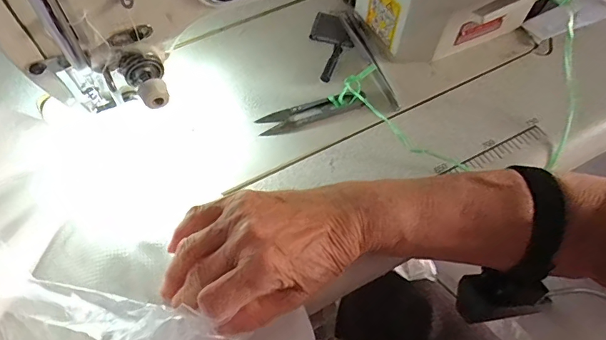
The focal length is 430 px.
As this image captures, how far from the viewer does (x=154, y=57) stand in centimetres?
26.2

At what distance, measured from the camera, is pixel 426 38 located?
0.393 m

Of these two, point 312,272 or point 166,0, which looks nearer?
point 166,0

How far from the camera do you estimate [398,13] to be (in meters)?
0.380

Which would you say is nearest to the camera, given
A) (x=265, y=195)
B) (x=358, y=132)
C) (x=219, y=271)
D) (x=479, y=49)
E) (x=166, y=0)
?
(x=166, y=0)

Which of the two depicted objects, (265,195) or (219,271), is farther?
(265,195)

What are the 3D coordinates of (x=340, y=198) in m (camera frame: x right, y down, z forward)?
(0.026, 0.020, 0.311)

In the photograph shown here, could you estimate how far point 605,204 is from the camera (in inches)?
12.04

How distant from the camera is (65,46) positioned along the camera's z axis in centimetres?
20.1

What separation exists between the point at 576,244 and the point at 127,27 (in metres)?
0.335

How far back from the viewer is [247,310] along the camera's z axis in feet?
0.919

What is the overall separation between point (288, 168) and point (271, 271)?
123 mm

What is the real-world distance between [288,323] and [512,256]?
16.6cm

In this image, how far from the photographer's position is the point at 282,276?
263 mm

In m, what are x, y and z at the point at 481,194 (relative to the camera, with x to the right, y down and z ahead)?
(0.124, 0.017, 0.312)

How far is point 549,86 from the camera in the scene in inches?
16.14

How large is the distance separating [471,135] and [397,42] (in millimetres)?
108

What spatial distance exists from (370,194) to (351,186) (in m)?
0.016

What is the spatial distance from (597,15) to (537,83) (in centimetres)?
11.3

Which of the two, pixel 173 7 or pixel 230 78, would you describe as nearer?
pixel 173 7

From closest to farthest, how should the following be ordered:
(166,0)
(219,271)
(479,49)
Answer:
(166,0) → (219,271) → (479,49)

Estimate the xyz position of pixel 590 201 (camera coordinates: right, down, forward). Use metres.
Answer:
(0.196, 0.021, 0.309)

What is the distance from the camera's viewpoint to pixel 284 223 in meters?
0.283
